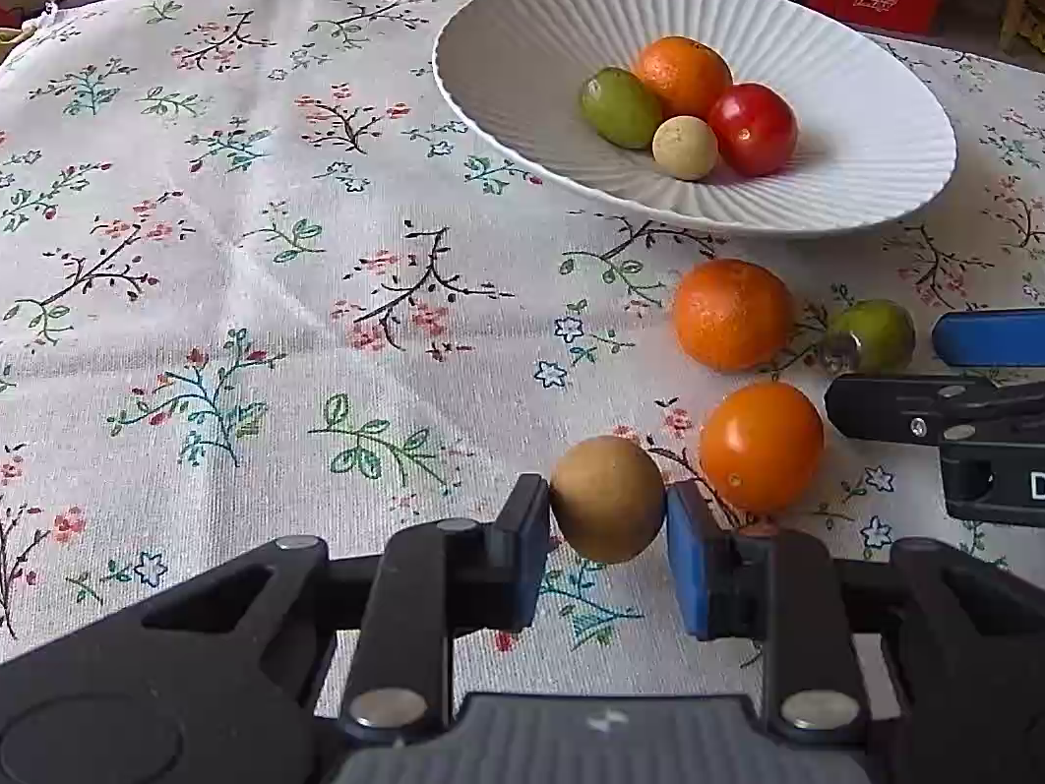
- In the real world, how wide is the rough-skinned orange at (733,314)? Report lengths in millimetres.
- Around 37 millimetres.
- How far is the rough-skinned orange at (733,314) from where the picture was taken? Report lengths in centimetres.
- Around 20.9 centimetres.
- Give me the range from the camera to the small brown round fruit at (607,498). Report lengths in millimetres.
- Around 148 millimetres.
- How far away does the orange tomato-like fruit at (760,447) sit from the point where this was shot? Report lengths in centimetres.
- Around 18.1 centimetres.
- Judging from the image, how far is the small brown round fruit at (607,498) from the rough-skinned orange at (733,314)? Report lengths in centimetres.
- Around 8.1 centimetres.
